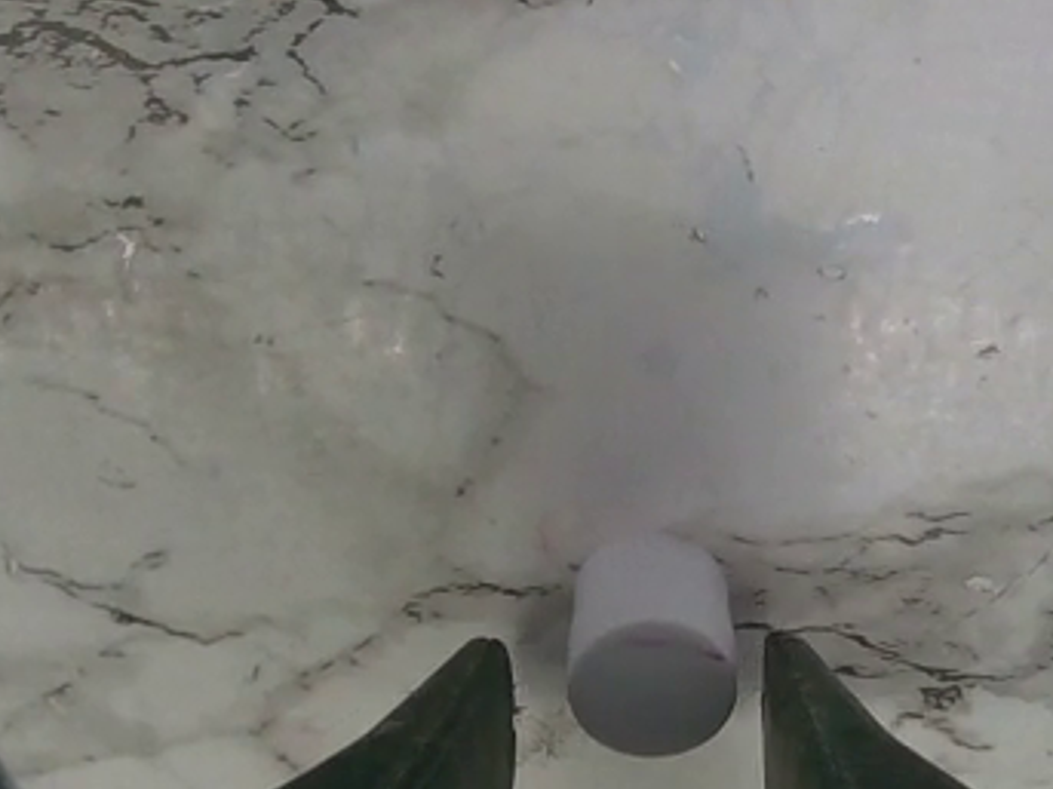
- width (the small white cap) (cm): 1.9
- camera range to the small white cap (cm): 13.5
